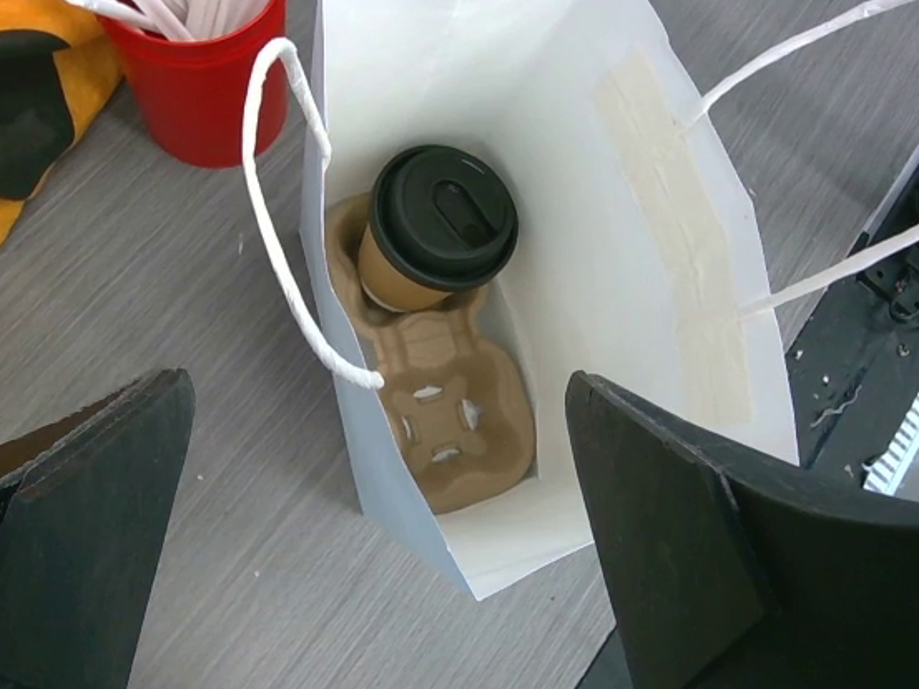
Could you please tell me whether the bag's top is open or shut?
It is open.
sideways offset the takeout coffee near <439, 221> vs gripper
3.1 cm right
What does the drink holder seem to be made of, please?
It seems to be made of brown molded paper pulp.
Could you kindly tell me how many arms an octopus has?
Eight arms.
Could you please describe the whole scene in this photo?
A white paper bag with twisted handles stands open on a grey wood-grain surface, holding a molded drink tray and a brown cup with a black lid. A red container of pale sticks or straws and a piece of yellow-orange and dark fabric are at the upper left. Dark gripper fingers reach in from the lower left and lower right.
